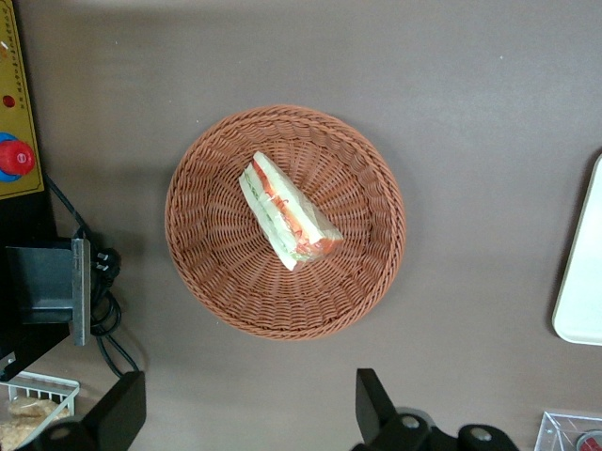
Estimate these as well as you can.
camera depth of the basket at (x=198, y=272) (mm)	478
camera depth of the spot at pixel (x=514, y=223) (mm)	459
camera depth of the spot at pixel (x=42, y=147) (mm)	499
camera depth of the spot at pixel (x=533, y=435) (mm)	538
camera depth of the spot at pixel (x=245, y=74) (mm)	446
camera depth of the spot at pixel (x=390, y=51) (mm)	422
